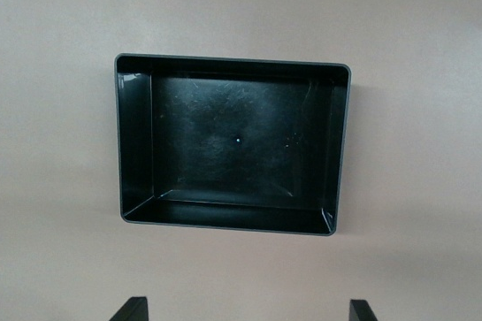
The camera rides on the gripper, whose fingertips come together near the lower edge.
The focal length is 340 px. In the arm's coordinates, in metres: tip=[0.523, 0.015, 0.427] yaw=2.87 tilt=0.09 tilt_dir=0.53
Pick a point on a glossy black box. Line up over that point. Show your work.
Glossy black box: pixel (232, 142)
Going straight down, the gripper lands at: (281, 173)
Error right in the image ≈ -0.082 m
Error up in the image ≈ 0.053 m
Image right, in the arm's axes = (cos(yaw), sin(yaw)) = (cos(2.87), sin(2.87)) = (-0.963, 0.268)
Image up, in the arm's axes = (-sin(yaw), cos(yaw)) = (-0.268, -0.963)
Move = error right · image right + error up · image up = -0.082 · (-0.963, 0.268) + 0.053 · (-0.268, -0.963) = (0.065, -0.073) m
Target = tip + move = (0.523, 0.015) + (0.065, -0.073) = (0.588, -0.058) m
Distance to move = √(0.065² + (-0.073)²) = 0.098 m
Lined up to begin with (within 0.02 m)? 0.098 ≥ 0.02, so no
